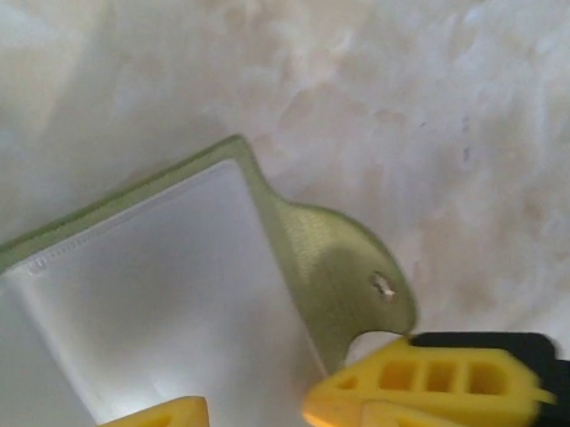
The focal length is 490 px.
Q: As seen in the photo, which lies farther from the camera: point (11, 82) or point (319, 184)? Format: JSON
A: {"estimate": "point (319, 184)"}
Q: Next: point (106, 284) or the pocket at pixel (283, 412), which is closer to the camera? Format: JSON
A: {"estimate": "point (106, 284)"}
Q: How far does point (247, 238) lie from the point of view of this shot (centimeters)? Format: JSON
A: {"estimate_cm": 15.6}
